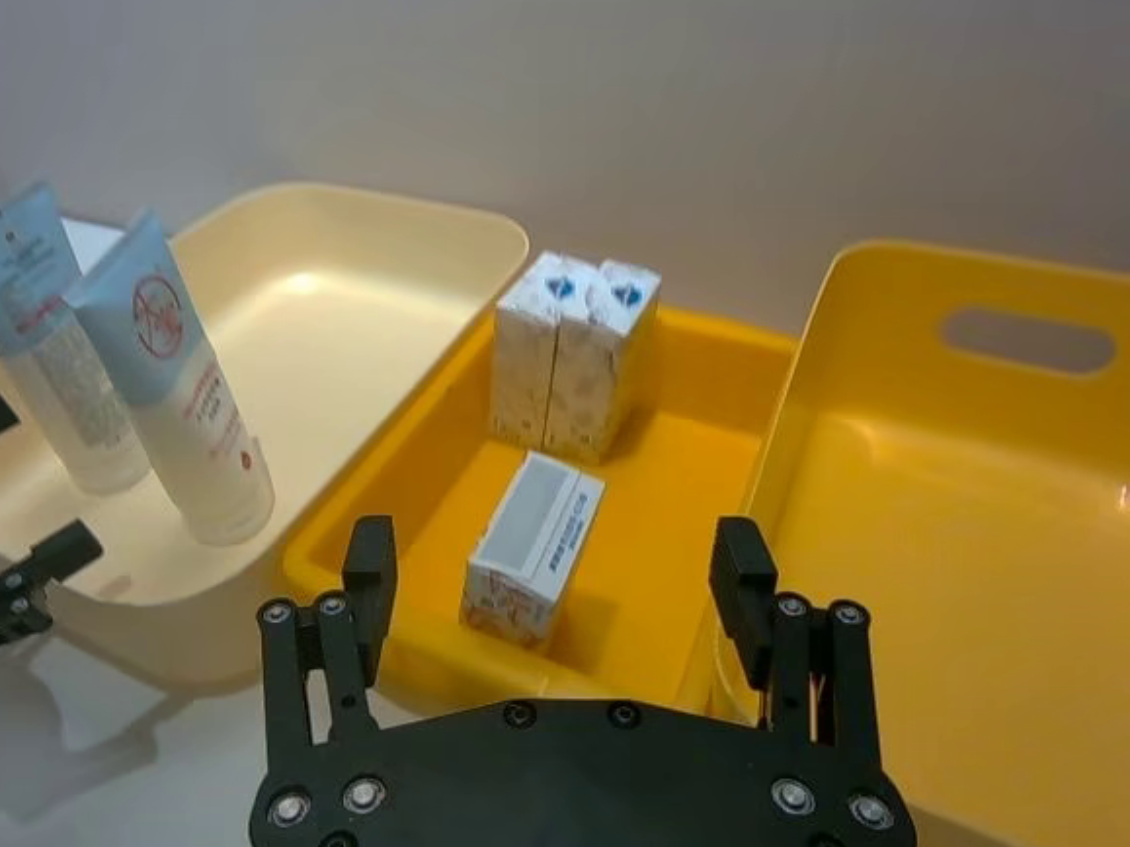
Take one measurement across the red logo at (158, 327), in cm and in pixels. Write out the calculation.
Physical size ≈ 3.8 cm
Endpoints: (158, 276), (158, 358)
Size in the image = 358 - 276 = 82 px
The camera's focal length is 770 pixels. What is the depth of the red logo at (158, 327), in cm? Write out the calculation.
Distance = focal length × physical size / size in the image = 770 × 3.8 / 82 = 35.7 cm
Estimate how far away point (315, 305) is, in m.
0.60
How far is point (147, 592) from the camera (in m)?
0.40
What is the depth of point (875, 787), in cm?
10.7
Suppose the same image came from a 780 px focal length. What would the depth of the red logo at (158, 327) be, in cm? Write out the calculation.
Distance = focal length × physical size / size in the image = 780 × 3.8 / 82 = 36.1 cm
